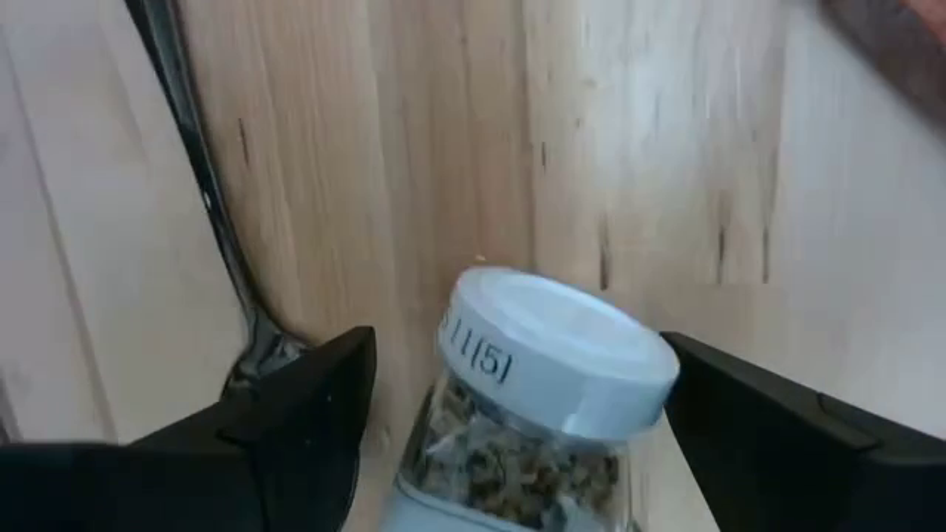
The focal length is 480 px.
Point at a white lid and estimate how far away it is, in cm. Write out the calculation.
Pixel: (543, 348)
Opposite edges: (448, 309), (662, 403)
Size in pixels = sqrt((662 - 448)**2 + (403 - 309)**2) = 234 px
Real size ~ 4.2 cm
Distance = focal length * real size / size in pixels = 480 * 4.2 / 234 = 8.6 cm
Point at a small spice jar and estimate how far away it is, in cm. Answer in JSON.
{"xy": [553, 384], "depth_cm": 7.9}
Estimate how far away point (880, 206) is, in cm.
10.5
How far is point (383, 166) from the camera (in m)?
0.113
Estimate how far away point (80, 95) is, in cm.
11.5
